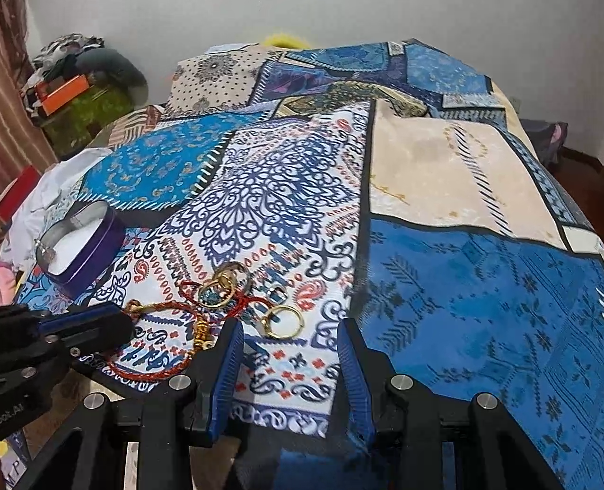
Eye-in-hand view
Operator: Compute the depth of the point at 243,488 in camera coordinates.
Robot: 67 mm
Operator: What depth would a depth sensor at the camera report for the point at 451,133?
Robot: 263 mm
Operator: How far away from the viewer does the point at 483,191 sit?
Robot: 202 mm
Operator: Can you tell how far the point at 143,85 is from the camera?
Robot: 1415 mm
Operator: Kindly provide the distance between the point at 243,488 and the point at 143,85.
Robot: 1967 mm
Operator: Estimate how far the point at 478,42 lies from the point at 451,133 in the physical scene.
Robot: 1341 mm
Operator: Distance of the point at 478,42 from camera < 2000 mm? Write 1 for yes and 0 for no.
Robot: 1
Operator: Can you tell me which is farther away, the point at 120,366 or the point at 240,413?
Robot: the point at 120,366
